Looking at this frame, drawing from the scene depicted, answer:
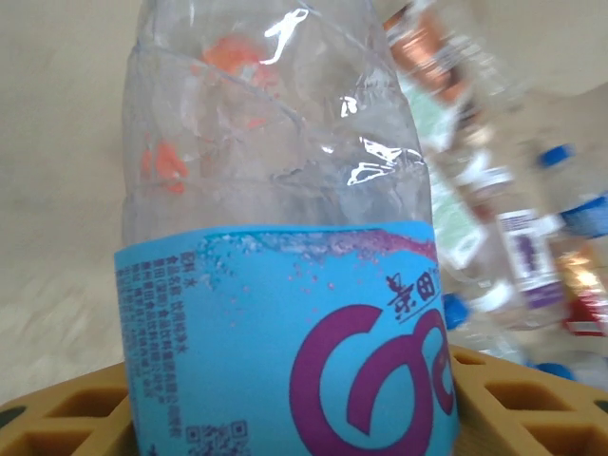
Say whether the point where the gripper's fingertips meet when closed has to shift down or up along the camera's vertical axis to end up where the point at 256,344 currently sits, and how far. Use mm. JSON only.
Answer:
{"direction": "up", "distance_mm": 18}

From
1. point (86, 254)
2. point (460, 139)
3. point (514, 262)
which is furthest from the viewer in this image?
point (460, 139)

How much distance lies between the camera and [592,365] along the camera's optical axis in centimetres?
34.3

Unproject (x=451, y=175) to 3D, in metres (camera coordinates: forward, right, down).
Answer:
(0.361, 0.148, -0.049)

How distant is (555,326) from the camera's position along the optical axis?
1.305ft

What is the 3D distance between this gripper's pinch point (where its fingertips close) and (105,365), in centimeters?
19.1

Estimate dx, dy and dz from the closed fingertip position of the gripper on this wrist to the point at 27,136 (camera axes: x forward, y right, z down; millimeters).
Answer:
(153, -185, -94)

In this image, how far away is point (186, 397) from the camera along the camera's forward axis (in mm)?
51

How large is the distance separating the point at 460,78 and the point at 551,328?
28.3 centimetres

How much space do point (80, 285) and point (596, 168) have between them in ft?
2.10

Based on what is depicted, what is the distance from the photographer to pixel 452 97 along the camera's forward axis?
372 mm

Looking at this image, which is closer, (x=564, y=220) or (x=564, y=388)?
(x=564, y=388)

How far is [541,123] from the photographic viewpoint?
496 mm

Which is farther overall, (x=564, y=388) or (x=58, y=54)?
(x=58, y=54)

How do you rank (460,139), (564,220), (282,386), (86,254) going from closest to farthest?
(282,386) → (86,254) → (460,139) → (564,220)

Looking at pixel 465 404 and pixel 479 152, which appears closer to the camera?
pixel 465 404

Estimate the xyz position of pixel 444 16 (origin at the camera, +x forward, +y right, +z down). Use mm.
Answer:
(396, 155, -226)

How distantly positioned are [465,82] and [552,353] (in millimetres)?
299

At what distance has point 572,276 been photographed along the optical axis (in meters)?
0.36

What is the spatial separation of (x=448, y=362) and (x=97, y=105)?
0.29 m

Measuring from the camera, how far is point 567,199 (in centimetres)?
43.4

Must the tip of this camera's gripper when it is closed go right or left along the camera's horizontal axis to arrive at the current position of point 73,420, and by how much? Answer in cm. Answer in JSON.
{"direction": "left", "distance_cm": 3.8}

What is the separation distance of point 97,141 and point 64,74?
5.6 centimetres

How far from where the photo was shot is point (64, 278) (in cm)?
23.4

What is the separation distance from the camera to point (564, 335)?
39.8cm

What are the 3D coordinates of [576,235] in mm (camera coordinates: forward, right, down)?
(436, 329, 11)

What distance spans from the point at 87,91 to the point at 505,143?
449mm
